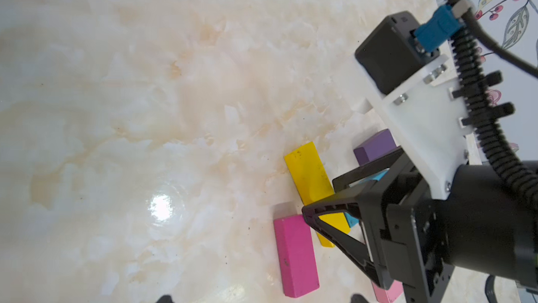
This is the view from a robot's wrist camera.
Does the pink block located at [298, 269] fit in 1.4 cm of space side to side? no
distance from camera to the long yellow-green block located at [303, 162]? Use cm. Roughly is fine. 24
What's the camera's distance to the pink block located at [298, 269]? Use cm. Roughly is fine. 21
